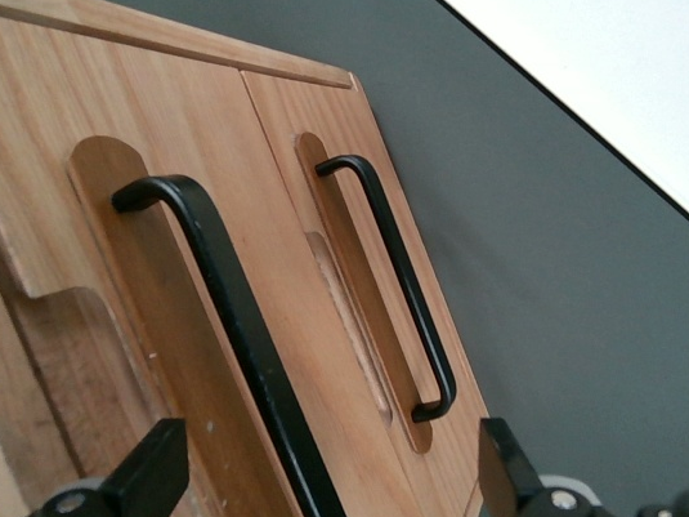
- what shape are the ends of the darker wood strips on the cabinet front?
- rounded
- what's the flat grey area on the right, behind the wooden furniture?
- It looks like a plain grey wall or panel.
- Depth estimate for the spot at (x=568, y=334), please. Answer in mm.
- 380 mm
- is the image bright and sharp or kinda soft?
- It's a bit soft and grainy, but well enough lit to make things out.
